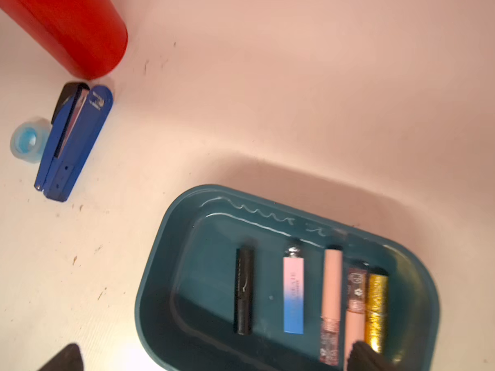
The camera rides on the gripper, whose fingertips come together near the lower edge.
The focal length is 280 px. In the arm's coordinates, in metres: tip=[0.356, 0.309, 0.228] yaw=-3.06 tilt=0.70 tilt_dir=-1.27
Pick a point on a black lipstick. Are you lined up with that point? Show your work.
Black lipstick: pixel (244, 291)
Where the gripper would land, going straight down: (258, 295)
Offset right in the picture ≈ -0.015 m
Offset up in the picture ≈ 0.004 m
Picture right, in the arm's axes = (cos(yaw), sin(yaw)) = (cos(-3.06), sin(-3.06)) = (-0.997, -0.082)
Picture up, in the arm's axes = (-sin(yaw), cos(yaw)) = (0.082, -0.997)
Move = offset right * picture right + offset up * picture up = -0.015 * (-0.997, -0.082) + 0.004 * (0.082, -0.997) = (0.015, -0.003) m
Target = tip + move = (0.356, 0.309) + (0.015, -0.003) = (0.371, 0.306) m
Distance to move = sqrt(0.015^2 + (-0.003)^2) = 0.015 m
Lined up (within 0.02 m)? 0.015 < 0.02, so yes
